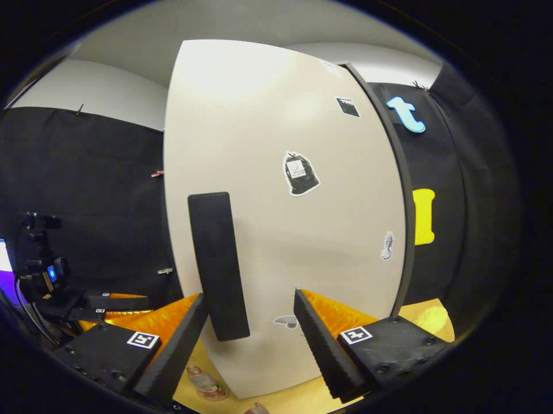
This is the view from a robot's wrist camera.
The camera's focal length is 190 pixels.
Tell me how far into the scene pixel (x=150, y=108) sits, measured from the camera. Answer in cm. about 119.7 cm
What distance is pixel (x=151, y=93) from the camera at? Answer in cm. about 122.5 cm
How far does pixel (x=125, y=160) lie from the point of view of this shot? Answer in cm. about 78.6 cm
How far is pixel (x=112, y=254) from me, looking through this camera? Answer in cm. about 63.1 cm
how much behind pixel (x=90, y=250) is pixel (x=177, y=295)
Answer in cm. about 43.0 cm
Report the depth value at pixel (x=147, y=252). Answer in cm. about 84.4 cm
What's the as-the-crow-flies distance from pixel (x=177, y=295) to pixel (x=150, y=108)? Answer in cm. about 183.7 cm
